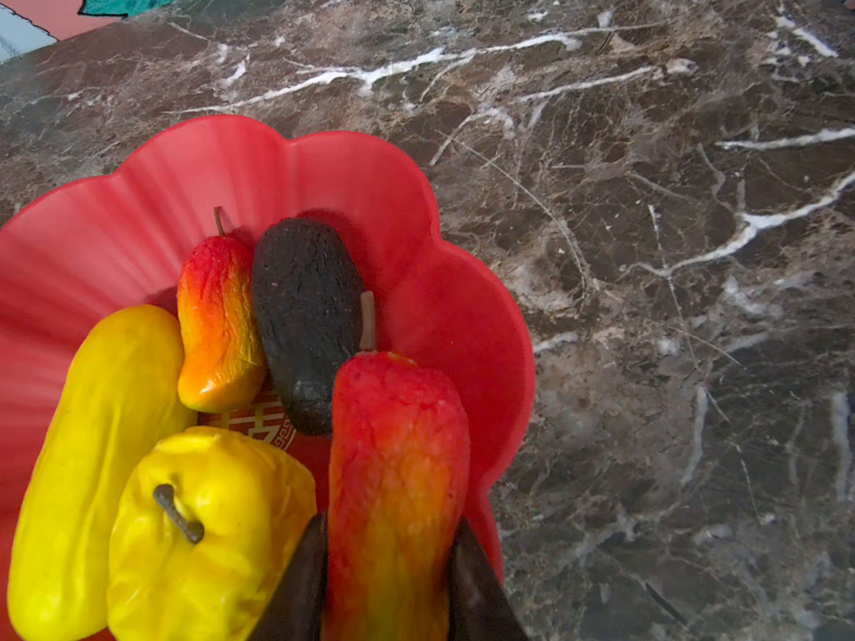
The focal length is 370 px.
The horizontal direction the red bowl at (90, 253) must move in the image to reach the black fruit at (308, 288) is right.
Carrying the red bowl at (90, 253) to the slim red-to-orange plastic fruit at (401, 424) means a horizontal move to the right in the frame.
toward the black fruit at (308, 288), the camera-relative depth direction for the slim red-to-orange plastic fruit at (401, 424): farther
Compared with the slim red-to-orange plastic fruit at (401, 424), the red bowl at (90, 253) is, in distance from the camera, farther.
Along the image's vertical axis, the slim red-to-orange plastic fruit at (401, 424) is displaced from the red bowl at (90, 253) in this direction: down.
Vertical direction of the black fruit at (308, 288) from the slim red-to-orange plastic fruit at (401, 424) in the frame: up
